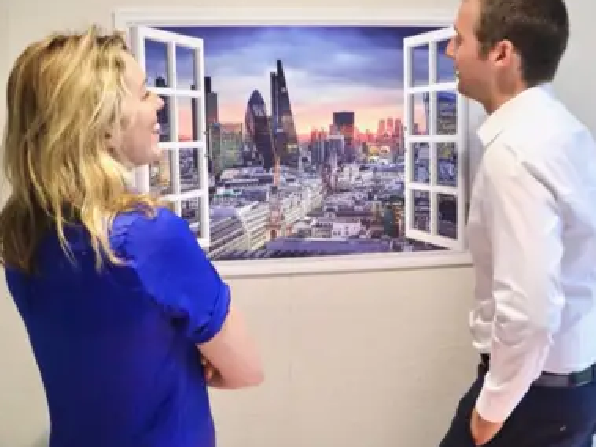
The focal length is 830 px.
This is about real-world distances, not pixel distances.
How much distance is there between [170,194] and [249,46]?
41 centimetres

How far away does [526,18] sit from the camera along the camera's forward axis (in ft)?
5.43

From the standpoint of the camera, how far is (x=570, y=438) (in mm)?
1701

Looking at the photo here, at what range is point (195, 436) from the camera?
1364 millimetres

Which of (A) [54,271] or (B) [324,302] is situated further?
(B) [324,302]

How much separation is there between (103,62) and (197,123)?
778 millimetres

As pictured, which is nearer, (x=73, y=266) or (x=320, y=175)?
(x=73, y=266)

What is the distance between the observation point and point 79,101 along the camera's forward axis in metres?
1.22

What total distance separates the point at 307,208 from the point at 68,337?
3.08 ft

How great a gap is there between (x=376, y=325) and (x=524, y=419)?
1.89ft

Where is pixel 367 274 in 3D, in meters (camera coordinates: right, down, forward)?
(0.18, 0.13, 2.16)

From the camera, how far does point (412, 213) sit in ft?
7.13

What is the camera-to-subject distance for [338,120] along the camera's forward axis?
2.09 m

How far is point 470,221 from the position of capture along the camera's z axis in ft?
5.54

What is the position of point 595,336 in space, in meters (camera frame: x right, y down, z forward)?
(0.61, 0.23, 1.71)

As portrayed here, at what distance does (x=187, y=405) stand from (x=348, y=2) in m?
1.15

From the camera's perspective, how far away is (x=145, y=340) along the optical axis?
1.27m

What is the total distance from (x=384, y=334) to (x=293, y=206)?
0.42 meters

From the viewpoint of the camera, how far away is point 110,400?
1.30 m

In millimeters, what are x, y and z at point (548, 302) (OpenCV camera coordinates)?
(444, 141, 1491)

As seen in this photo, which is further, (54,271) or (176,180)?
(176,180)
